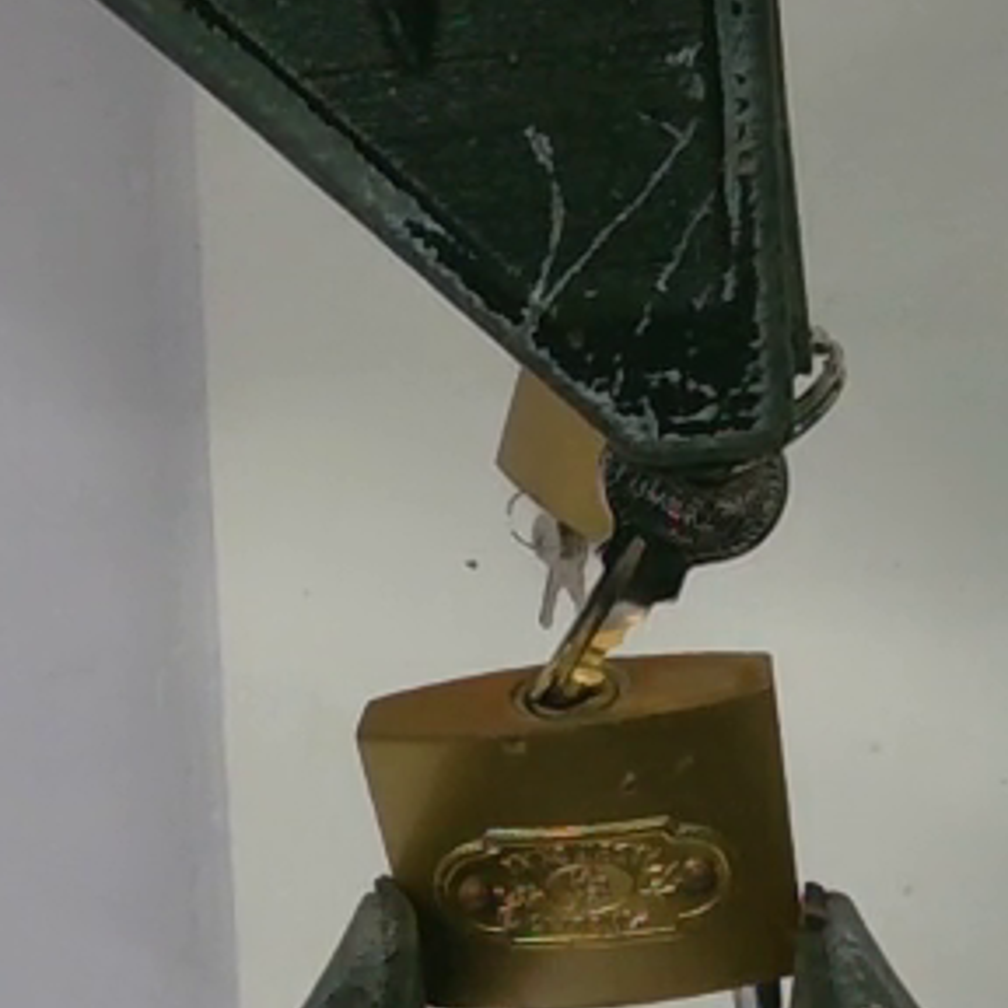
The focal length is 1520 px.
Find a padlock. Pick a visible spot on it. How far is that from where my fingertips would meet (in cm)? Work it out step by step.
Where the fingertips would meet: pixel (626, 909), depth ≈ 14.9 cm
Padlock: pixel (575, 820), depth ≈ 13.1 cm
Ahead = object depth - fingertip depth = 13.1 - 14.9 = -1.8 cm
Right of the fingertips ≈ -0.4 cm
Down from the fingertips ≈ -1.0 cm
Total distance = sqrt(ahead^2 + right^2 + down^2) = sqrt((-1.8)^2 + (-0.4)^2 + (-1.0)^2) = 2.1 cm
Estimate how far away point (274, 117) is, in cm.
10.1
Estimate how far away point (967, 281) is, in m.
0.41
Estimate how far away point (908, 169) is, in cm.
42.1
